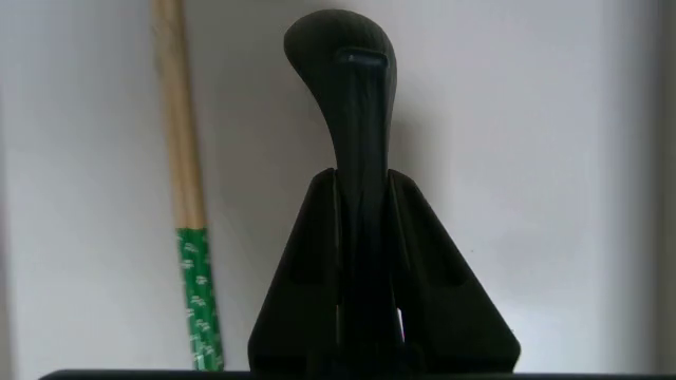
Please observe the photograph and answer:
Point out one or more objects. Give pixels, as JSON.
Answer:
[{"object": "black utensil", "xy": [354, 158]}]

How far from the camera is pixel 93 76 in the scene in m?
0.14
